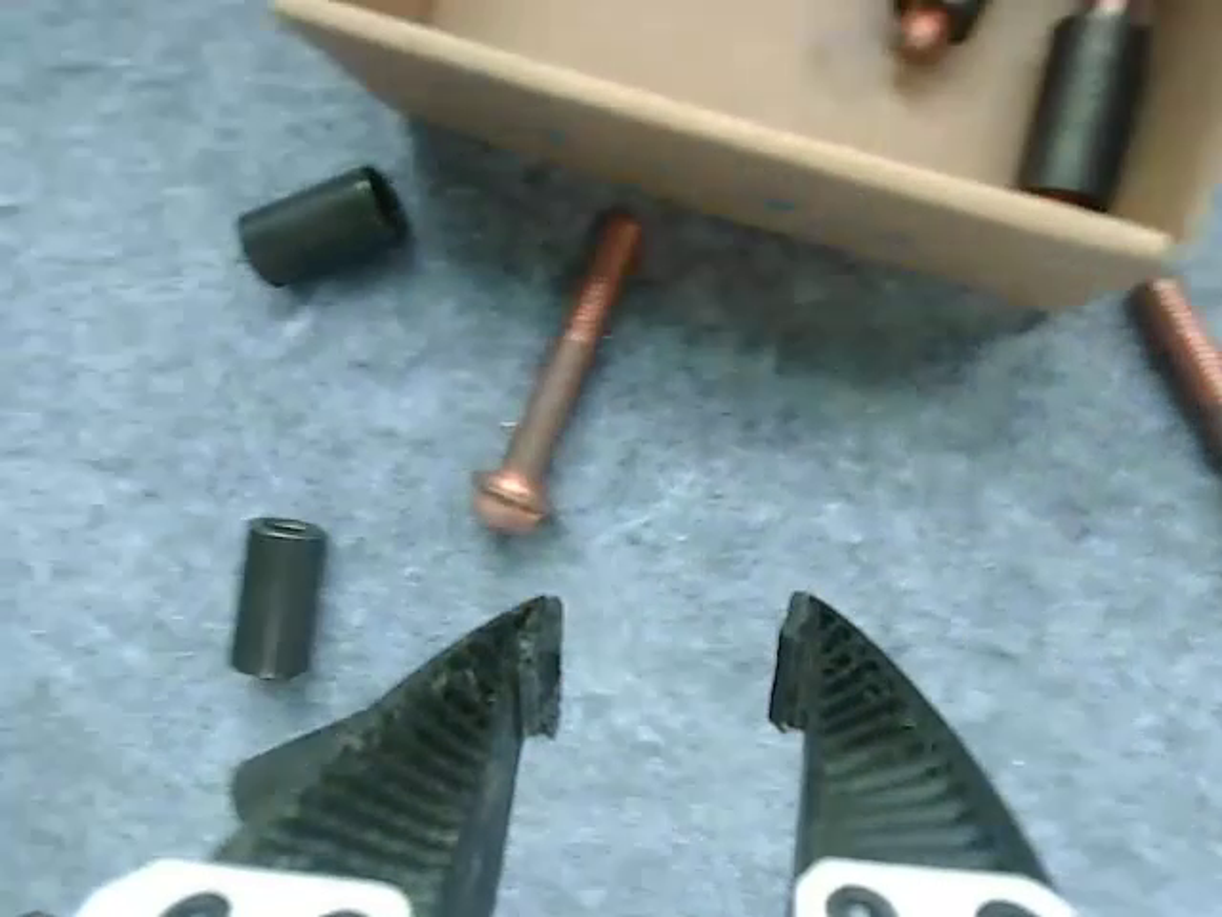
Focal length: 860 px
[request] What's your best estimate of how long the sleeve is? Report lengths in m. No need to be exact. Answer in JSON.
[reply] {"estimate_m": 0.04}
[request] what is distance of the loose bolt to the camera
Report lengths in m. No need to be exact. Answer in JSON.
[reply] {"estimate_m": 0.19}
